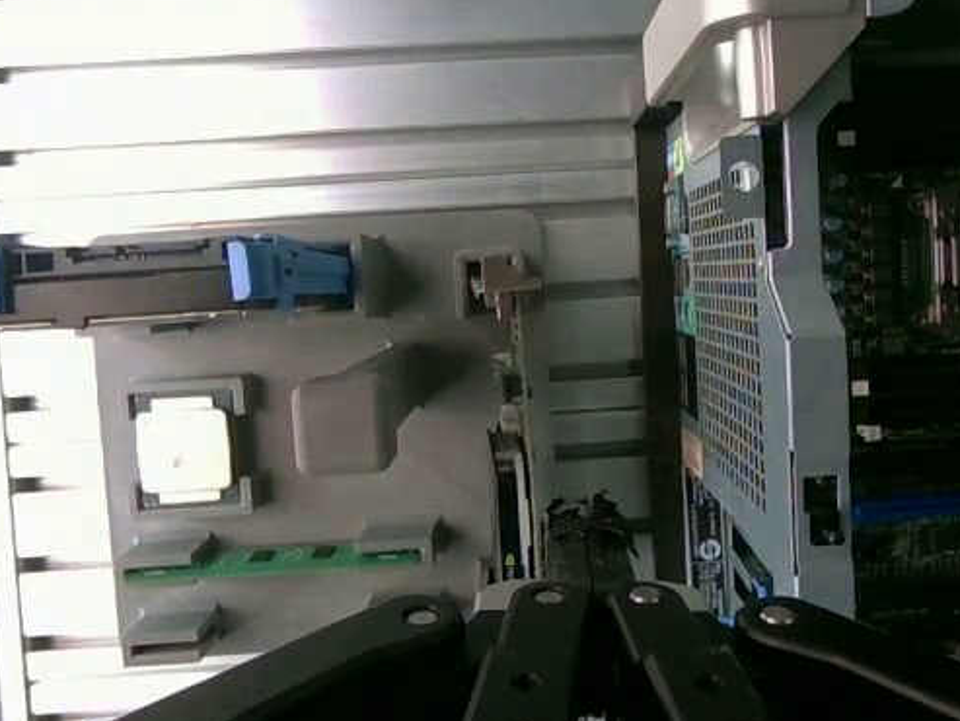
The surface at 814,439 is 0.159 m above the table.
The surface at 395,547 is 0.021 m above the table.
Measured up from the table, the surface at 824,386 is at 0.159 m.
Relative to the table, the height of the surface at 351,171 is 0.000 m.
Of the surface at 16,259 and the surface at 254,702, the surface at 254,702 is higher.
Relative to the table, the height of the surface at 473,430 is 0.000 m.
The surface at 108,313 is 0.152 m above the table.
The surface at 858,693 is 0.280 m above the table.
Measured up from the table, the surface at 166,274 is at 0.151 m.
